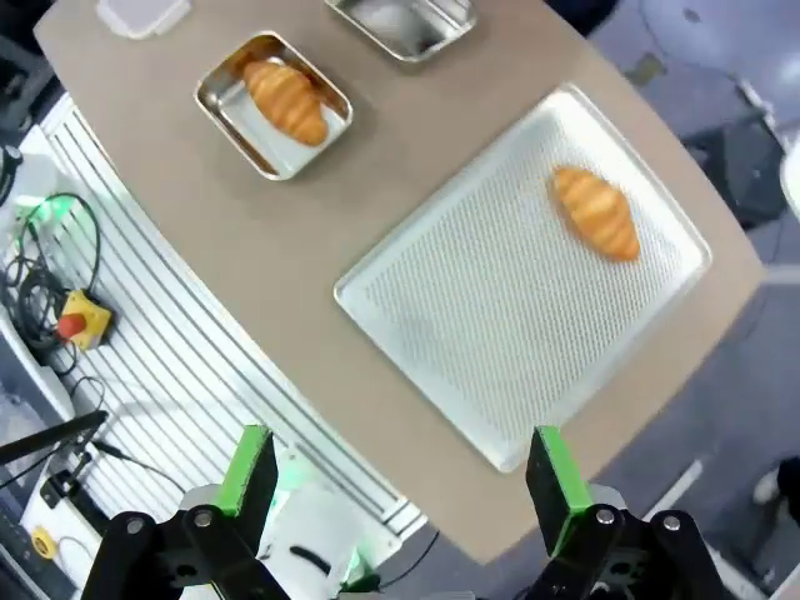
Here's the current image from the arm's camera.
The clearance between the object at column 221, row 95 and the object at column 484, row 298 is 13cm.
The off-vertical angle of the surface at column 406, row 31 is 87 degrees.
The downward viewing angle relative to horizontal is 89 degrees.
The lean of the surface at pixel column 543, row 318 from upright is 90 degrees.
